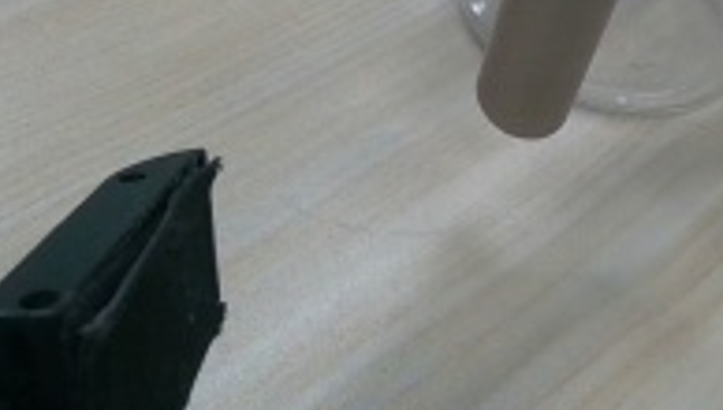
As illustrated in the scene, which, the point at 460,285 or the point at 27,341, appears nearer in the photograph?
the point at 27,341

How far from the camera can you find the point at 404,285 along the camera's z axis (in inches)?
6.08

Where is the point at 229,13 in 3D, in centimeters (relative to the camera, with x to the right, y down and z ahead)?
(-3.1, -4.6, 19.3)

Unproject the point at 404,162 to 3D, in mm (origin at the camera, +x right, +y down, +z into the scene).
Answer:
(9, -9, 171)

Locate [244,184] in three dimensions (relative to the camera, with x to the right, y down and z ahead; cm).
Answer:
(-2.3, -0.4, 16.5)

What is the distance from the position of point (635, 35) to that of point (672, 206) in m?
0.04

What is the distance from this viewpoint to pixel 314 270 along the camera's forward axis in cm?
15.5

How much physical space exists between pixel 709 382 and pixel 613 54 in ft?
0.23

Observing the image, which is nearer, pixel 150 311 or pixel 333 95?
pixel 150 311

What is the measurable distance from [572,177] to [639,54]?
0.03m

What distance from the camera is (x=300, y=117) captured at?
17.6cm

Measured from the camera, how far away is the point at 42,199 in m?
0.16

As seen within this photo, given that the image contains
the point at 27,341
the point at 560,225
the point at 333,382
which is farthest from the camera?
the point at 560,225

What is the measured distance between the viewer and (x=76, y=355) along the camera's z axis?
67 millimetres

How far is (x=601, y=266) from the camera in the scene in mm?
160

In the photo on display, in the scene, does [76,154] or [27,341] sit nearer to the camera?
[27,341]

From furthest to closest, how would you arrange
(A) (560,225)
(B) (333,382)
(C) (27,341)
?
(A) (560,225)
(B) (333,382)
(C) (27,341)

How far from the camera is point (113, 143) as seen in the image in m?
0.17

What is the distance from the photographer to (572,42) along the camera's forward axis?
0.429 ft

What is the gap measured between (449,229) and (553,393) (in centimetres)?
3.8

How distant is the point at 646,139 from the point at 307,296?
86mm

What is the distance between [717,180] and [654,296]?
37mm

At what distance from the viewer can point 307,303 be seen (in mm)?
151
